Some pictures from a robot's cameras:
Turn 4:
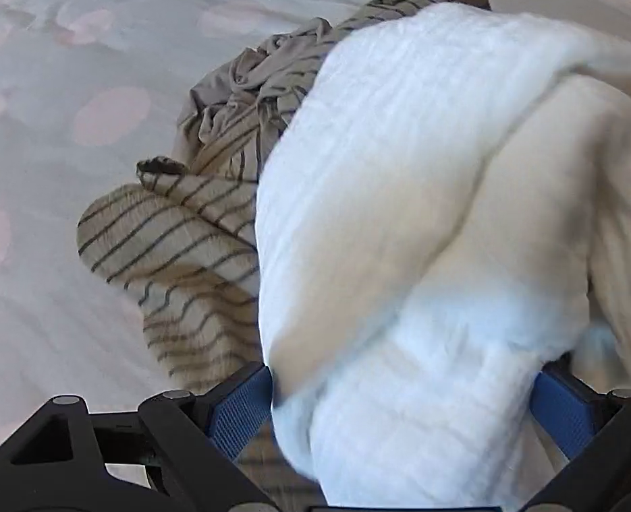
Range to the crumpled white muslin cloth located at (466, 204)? 0.124 m
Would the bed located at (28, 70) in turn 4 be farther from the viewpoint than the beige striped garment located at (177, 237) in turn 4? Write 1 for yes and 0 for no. 1
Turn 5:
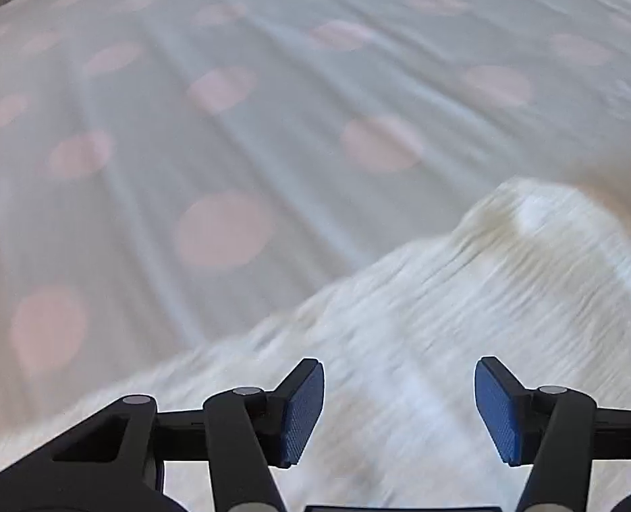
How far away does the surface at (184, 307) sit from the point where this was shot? 0.319 m
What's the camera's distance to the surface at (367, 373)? 0.279 m
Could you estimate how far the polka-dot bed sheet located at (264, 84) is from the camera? 0.472 m
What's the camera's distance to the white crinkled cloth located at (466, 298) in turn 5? 0.298 m
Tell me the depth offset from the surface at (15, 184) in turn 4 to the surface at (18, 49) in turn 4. 0.134 m
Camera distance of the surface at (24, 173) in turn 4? 0.355 m
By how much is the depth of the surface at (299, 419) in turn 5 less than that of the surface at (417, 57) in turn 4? 0.028 m
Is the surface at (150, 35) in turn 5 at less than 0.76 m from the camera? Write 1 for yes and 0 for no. 1
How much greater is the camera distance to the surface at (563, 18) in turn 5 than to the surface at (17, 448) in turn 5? 0.277 m
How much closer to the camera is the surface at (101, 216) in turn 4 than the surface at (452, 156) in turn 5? 0.137 m
